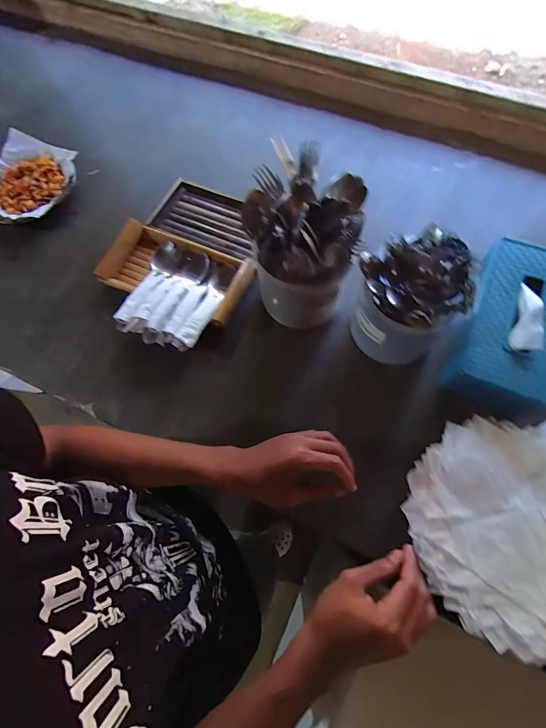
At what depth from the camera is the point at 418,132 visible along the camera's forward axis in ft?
2.30

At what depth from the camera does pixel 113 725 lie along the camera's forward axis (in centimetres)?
20.3

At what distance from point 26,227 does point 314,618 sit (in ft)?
2.57

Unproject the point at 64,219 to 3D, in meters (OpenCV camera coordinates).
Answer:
(-0.397, -0.276, 0.662)

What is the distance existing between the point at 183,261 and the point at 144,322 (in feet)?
0.46

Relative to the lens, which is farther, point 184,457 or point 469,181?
point 469,181

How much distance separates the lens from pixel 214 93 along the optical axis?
2.356 ft

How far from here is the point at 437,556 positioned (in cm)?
41.3

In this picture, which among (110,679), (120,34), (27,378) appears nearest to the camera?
(110,679)

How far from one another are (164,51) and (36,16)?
0.35m

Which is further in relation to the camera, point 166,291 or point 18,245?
point 18,245

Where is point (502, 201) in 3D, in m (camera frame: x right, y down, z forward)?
(0.421, -0.297, 0.636)

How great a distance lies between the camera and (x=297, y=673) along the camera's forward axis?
0.33 meters

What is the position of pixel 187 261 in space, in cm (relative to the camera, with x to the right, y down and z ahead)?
(-15.1, -18.0, 61.2)

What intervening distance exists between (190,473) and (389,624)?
0.25m

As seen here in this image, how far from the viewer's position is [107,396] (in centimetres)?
55.3

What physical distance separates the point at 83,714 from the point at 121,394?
41.2 centimetres

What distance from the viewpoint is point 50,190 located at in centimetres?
68.3

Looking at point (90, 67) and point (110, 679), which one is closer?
point (110, 679)

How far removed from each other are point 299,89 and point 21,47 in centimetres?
62.3

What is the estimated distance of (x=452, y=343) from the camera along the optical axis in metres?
0.51

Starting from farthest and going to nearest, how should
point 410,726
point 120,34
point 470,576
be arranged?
point 120,34, point 410,726, point 470,576

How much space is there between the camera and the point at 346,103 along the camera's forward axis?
71.4 cm
